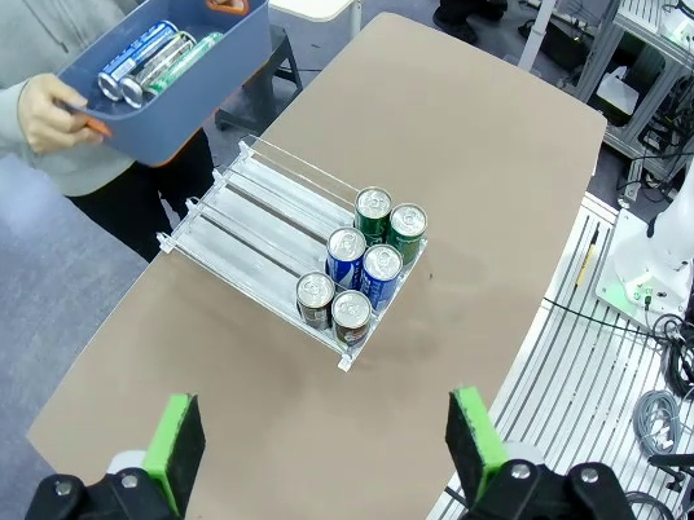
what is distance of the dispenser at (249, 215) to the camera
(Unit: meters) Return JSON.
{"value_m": 0.784}
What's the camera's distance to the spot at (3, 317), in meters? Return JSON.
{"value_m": 1.578}
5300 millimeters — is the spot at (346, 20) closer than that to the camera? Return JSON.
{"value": true}
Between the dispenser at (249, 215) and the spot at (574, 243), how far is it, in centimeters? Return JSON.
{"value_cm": 68.9}
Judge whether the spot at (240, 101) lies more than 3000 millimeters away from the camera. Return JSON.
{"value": false}
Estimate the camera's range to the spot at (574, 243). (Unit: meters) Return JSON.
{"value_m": 0.946}
